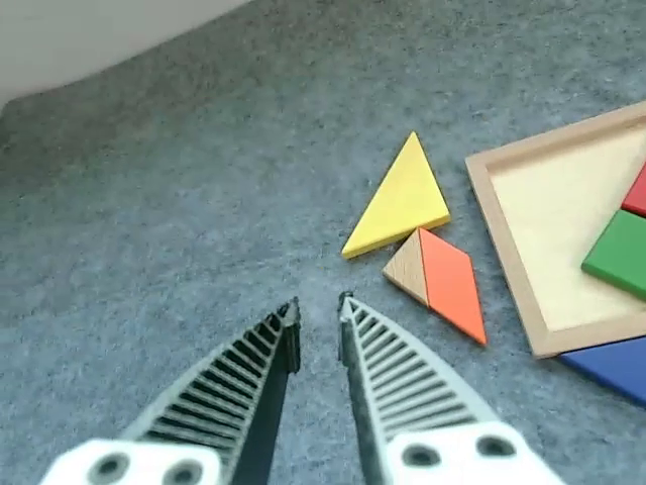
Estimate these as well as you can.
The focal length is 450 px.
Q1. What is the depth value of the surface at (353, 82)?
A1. Close to 35 centimeters.

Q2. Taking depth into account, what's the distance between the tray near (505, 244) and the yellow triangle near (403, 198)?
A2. Around 6 centimeters, point to point.

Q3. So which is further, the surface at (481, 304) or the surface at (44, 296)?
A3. the surface at (44, 296)

